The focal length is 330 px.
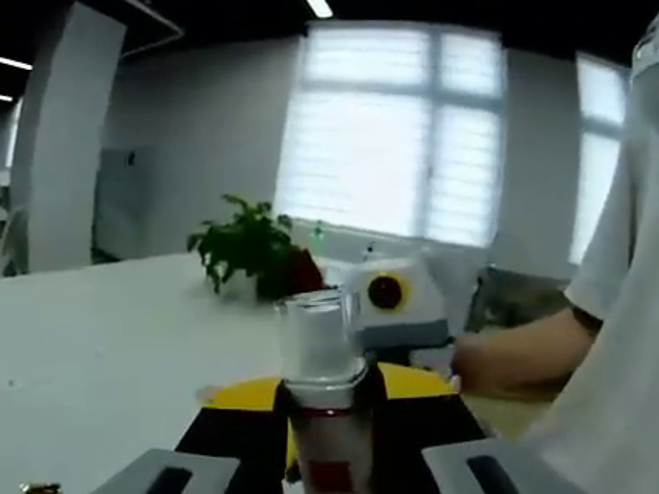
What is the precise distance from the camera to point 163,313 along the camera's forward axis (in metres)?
0.865

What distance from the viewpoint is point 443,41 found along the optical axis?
2.202 metres

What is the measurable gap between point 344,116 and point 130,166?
2.306 metres

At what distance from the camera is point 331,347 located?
0.109 meters

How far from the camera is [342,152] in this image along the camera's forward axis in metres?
2.526

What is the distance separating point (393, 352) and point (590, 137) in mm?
2850

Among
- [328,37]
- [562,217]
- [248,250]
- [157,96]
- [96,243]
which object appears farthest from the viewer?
[96,243]

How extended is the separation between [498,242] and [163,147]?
124.09 inches

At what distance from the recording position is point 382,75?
2373mm

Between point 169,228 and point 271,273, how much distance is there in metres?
2.247

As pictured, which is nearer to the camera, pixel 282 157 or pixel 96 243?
pixel 282 157

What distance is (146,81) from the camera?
2894mm

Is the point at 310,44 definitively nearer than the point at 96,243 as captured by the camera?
Yes

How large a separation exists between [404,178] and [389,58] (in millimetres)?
1023

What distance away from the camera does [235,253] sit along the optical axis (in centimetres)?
102.6

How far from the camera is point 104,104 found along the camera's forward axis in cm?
228.8

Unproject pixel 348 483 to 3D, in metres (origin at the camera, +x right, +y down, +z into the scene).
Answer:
(0.008, 0.091, 0.101)

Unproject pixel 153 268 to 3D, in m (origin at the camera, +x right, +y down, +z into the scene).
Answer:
(-0.739, 0.104, 1.249)

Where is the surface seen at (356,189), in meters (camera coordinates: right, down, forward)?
(0.212, -0.445, 2.533)

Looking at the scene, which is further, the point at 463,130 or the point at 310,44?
the point at 310,44

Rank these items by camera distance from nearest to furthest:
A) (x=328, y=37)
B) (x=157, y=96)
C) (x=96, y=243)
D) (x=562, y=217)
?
(x=562, y=217)
(x=328, y=37)
(x=157, y=96)
(x=96, y=243)

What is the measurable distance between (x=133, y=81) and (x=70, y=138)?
132.8cm

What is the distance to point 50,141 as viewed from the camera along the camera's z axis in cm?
185.7
